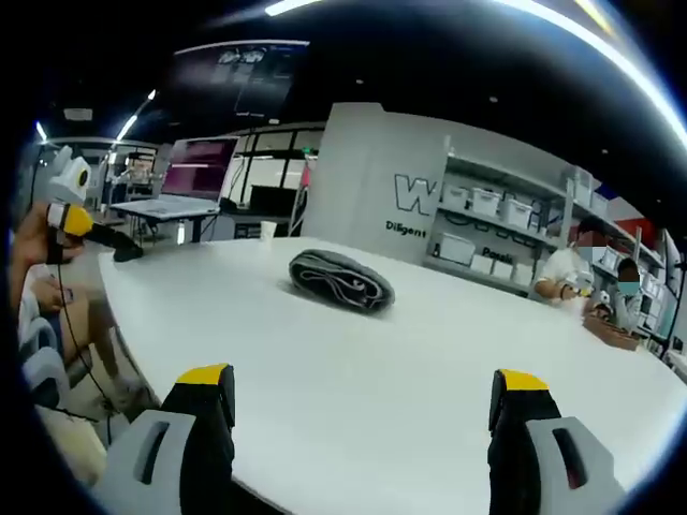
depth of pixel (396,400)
I'd say 21.7 cm.
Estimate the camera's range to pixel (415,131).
I'd estimate 258.0 cm.
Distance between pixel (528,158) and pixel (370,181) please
It comes to 225.3 cm.
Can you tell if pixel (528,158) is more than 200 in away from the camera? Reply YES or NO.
NO
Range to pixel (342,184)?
Estimated at 285.8 cm.
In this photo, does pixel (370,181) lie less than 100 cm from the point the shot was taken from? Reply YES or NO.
NO
